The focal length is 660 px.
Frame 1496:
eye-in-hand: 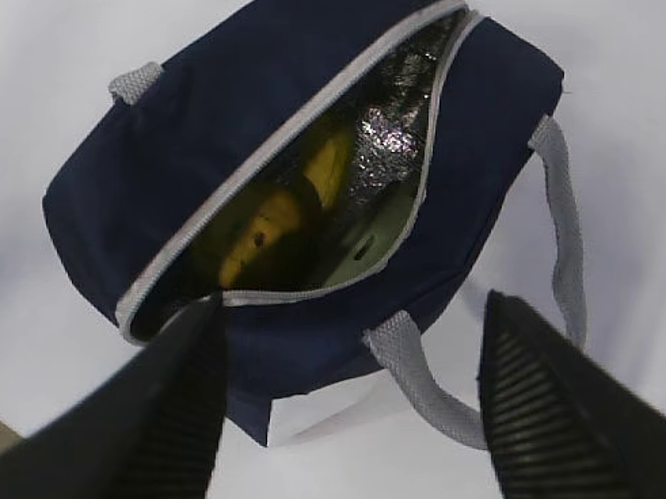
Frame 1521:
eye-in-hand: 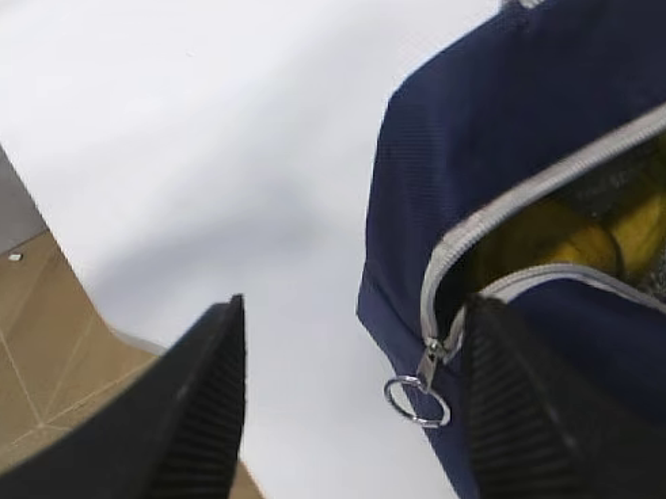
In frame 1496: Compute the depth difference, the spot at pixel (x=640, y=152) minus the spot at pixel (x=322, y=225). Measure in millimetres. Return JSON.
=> {"estimate_mm": 211}
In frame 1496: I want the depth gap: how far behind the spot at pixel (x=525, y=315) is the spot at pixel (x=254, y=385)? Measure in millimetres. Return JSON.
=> {"estimate_mm": 151}
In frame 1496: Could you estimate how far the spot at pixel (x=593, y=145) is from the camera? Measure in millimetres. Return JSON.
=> {"estimate_mm": 522}
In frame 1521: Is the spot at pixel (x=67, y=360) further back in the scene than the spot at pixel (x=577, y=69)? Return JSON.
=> {"estimate": true}
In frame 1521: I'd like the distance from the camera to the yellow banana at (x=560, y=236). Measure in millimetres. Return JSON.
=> {"estimate_mm": 299}
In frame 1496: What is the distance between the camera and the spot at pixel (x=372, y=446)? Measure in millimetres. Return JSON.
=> {"estimate_mm": 446}
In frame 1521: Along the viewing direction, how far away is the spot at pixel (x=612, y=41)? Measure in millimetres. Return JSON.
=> {"estimate_mm": 225}
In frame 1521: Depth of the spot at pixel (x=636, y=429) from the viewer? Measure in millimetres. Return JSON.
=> {"estimate_mm": 78}
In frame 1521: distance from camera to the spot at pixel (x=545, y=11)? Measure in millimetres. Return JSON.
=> {"estimate_mm": 227}
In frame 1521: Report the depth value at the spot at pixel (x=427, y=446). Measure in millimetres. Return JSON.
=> {"estimate_mm": 365}
